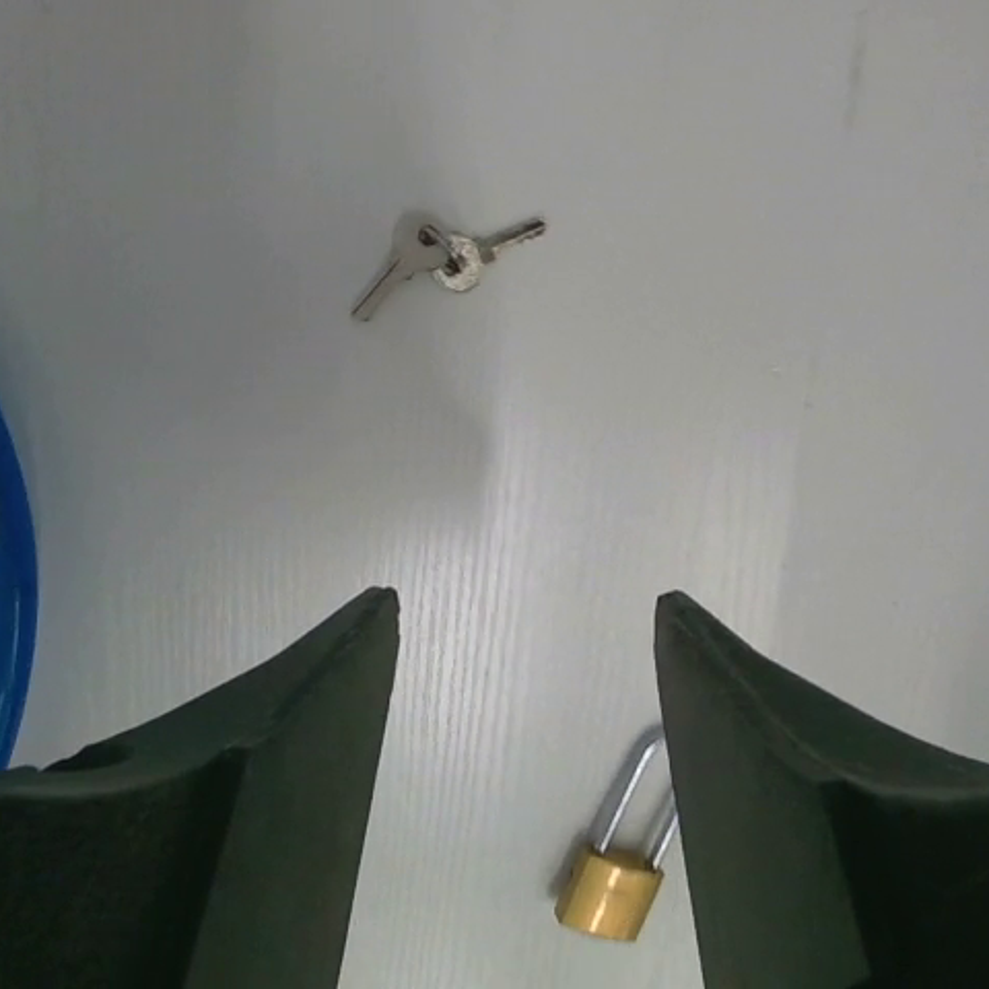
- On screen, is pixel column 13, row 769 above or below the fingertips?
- below
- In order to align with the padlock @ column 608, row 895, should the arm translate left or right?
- right
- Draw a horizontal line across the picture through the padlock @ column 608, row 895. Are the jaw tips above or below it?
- above
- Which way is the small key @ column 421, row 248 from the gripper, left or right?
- left
